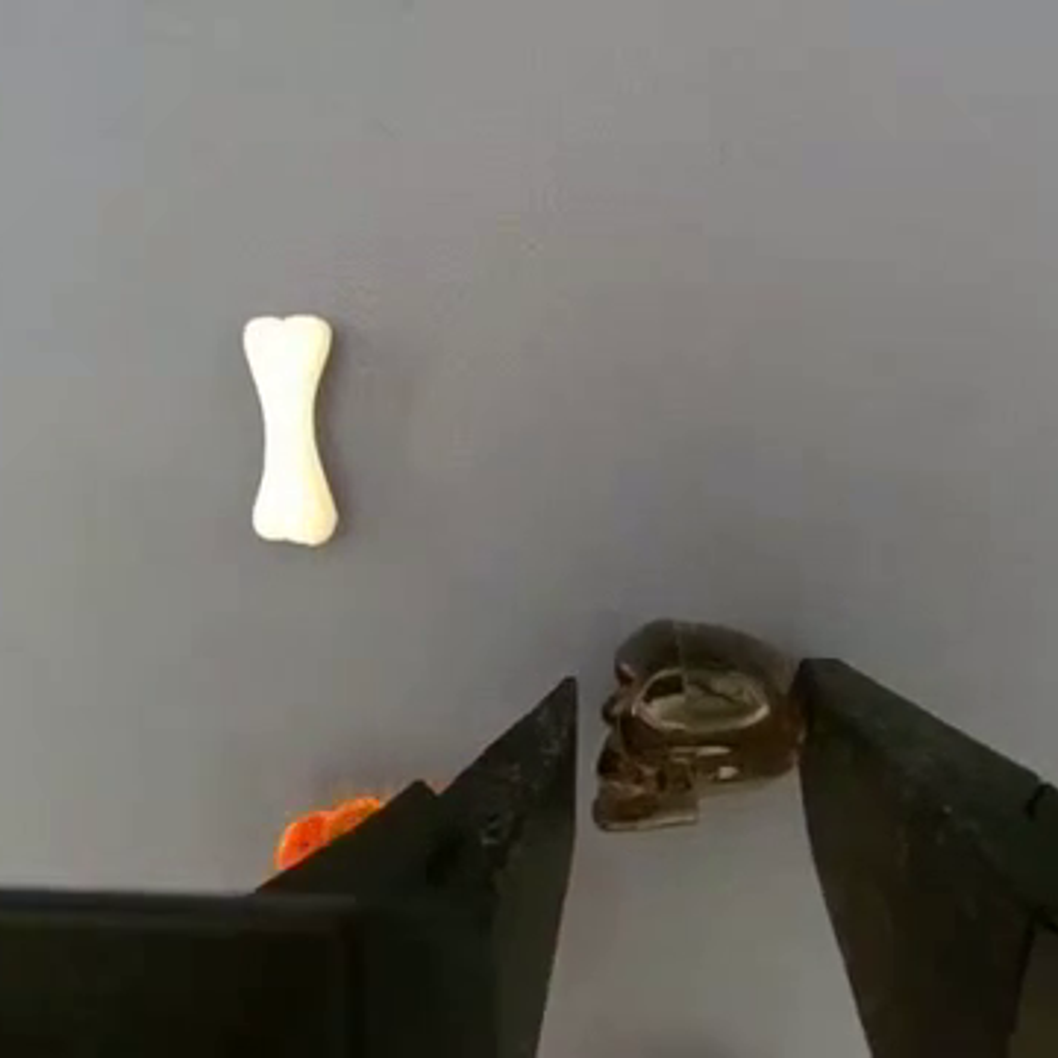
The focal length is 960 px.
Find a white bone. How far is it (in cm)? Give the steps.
Pixel: (289, 342)
Edge pixels: (287, 319), (294, 542)
Span in pixels = √((294 − 287)² + (542 − 319)²) = 223 px
Physical span ≈ 2.4 cm
Distance from the camera = focal length × physical span ÷ span in pixels = 960 × 2.4 ÷ 223 = 10.3 cm
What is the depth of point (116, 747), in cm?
11.5
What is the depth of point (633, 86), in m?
0.101
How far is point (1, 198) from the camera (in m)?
0.106
